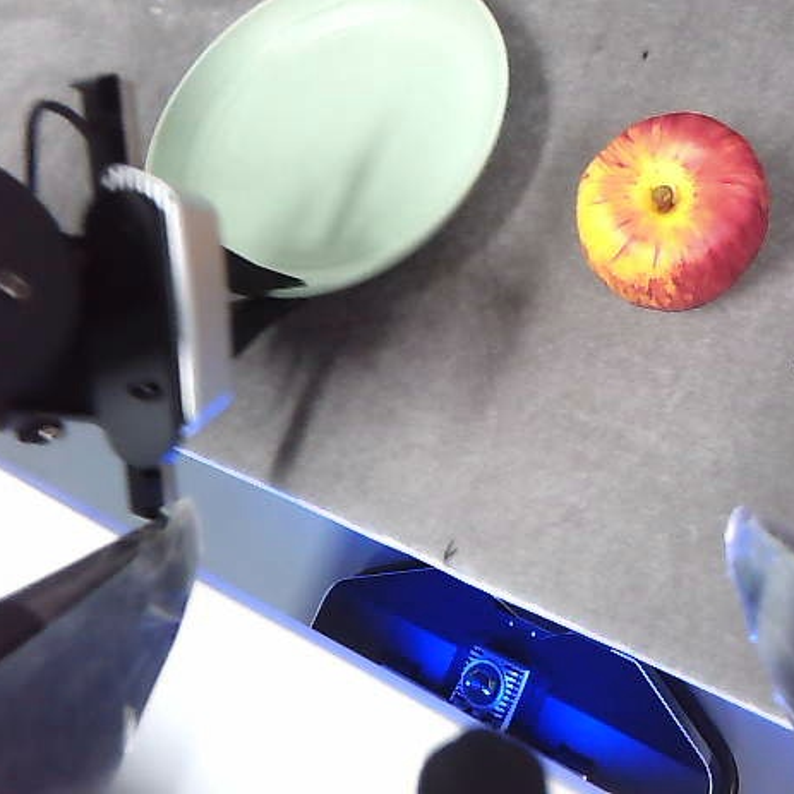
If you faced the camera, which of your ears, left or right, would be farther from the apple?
Right
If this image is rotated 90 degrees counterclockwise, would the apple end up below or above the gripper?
Above
